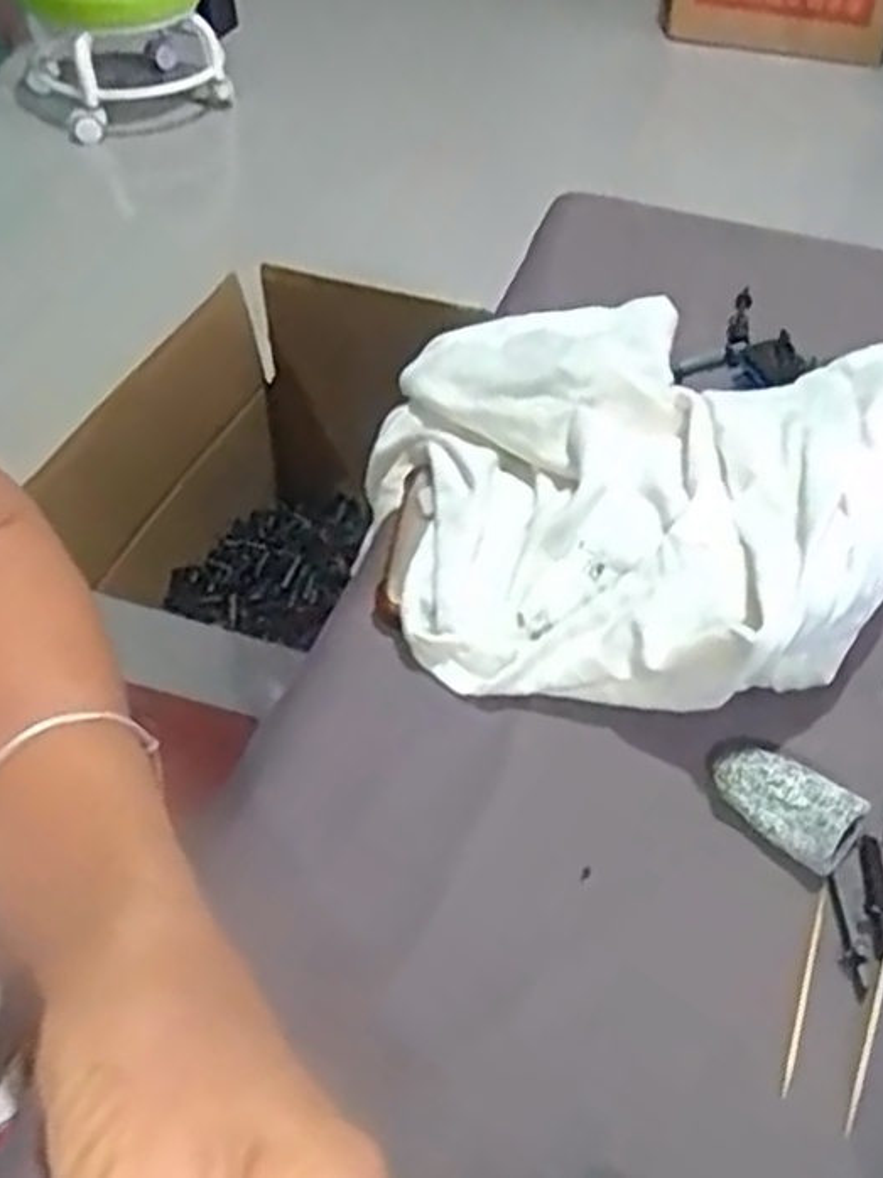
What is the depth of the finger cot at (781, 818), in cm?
33.4
